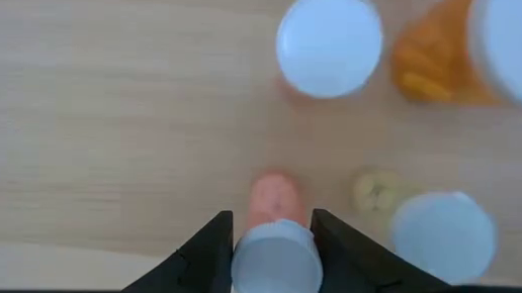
Which of the white cap seen at <329, 35> or the big orange bottle seen at <474, 53> would come nearer the other if slid rightward in the camera's view?
a: the big orange bottle
b: the white cap

b

Suppose this picture is shown in a mirrored, selfie-style preview. Does the big orange bottle seen at <474, 53> appear on the left or right side of the white cap seen at <329, 35>?
a: left
b: right

a

